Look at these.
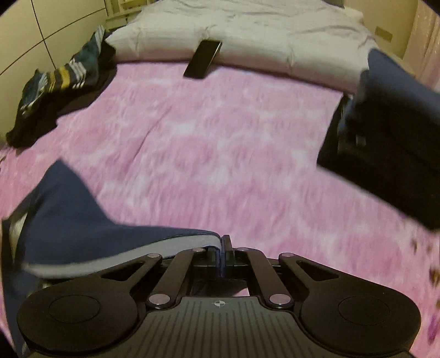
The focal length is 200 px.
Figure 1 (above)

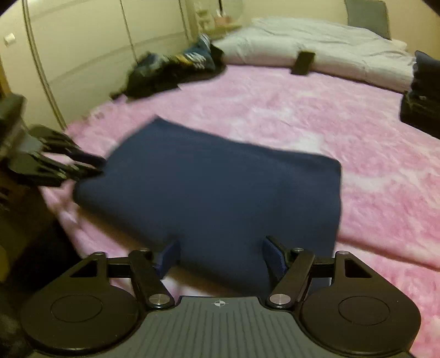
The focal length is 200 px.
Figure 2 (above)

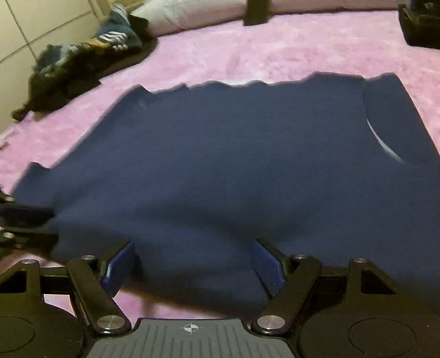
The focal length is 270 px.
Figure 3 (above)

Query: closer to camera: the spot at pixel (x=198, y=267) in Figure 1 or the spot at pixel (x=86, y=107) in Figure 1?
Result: The spot at pixel (x=198, y=267) in Figure 1.
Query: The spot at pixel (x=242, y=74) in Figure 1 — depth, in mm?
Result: 554 millimeters.
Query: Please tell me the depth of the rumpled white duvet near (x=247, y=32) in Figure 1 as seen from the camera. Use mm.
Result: 544 millimeters.
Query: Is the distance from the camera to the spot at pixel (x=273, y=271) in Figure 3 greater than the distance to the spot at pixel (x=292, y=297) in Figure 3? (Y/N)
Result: Y.
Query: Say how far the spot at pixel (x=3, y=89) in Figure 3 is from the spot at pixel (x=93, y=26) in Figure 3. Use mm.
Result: 954 millimeters.
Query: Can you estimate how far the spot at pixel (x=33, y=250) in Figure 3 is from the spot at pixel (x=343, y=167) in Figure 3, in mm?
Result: 254 millimeters.
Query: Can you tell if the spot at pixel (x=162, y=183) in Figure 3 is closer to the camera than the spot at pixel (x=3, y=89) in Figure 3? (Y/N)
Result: Y.
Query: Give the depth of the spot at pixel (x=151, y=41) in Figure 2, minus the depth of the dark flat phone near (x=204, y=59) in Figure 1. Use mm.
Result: 953 millimeters.
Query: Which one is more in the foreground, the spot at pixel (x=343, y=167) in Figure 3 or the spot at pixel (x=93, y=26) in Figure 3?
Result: The spot at pixel (x=343, y=167) in Figure 3.
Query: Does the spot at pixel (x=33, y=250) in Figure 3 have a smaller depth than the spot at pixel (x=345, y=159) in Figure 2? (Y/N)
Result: Y.
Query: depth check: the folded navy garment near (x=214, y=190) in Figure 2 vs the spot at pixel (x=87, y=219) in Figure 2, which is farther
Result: The spot at pixel (x=87, y=219) in Figure 2.
